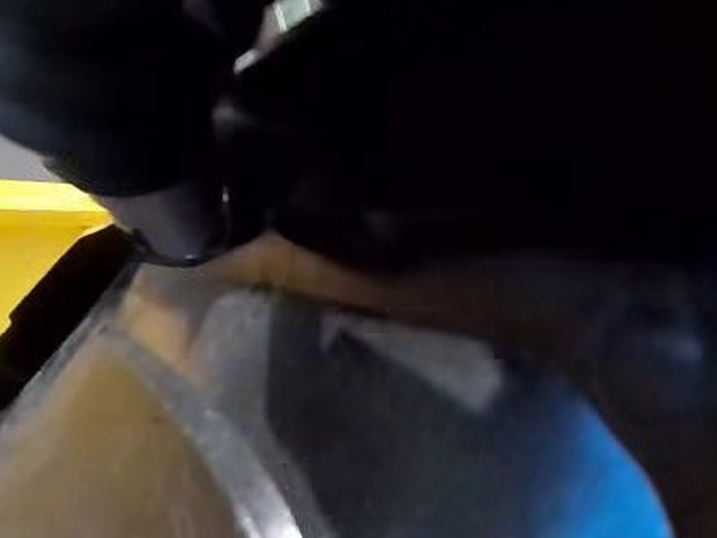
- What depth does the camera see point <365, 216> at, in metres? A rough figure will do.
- ~0.10 m.
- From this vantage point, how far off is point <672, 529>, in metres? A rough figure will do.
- ~0.07 m.
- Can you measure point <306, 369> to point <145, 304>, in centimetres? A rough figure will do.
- ~5 cm.
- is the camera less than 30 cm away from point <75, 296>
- Yes.
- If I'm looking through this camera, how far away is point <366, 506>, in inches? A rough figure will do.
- ~5 in.
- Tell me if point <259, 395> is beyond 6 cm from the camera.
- Yes.
